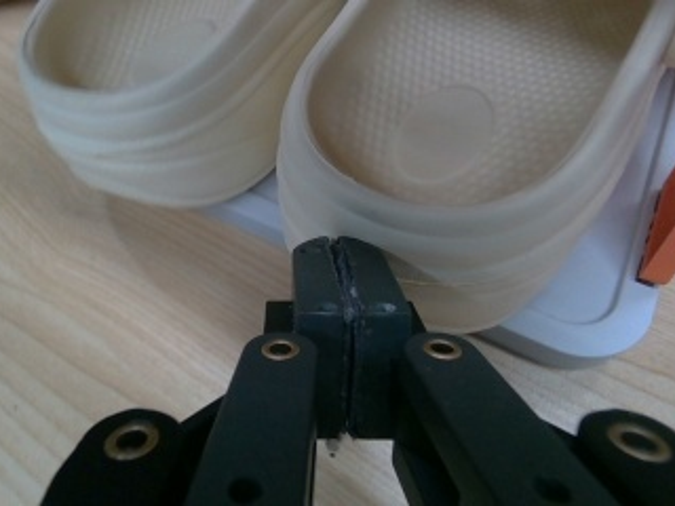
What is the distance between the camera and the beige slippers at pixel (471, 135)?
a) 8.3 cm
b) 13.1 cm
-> b
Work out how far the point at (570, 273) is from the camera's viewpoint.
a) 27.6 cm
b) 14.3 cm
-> b
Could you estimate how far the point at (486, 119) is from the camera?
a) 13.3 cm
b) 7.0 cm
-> a
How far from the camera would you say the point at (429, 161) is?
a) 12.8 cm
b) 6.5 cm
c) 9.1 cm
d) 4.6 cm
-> a
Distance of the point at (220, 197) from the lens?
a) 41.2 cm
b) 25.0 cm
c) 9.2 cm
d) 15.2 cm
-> d
